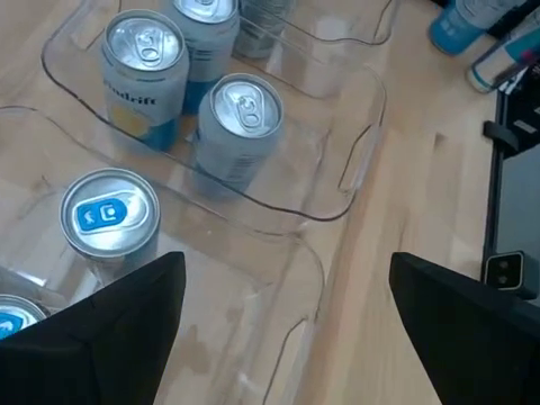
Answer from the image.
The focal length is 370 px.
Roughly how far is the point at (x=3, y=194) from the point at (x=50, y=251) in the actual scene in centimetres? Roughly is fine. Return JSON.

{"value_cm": 7}

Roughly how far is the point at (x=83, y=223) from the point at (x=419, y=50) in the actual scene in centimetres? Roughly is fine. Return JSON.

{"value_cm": 53}

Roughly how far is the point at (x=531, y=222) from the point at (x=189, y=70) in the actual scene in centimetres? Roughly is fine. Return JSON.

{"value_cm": 193}

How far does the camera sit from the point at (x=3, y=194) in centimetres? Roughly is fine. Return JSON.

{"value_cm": 31}

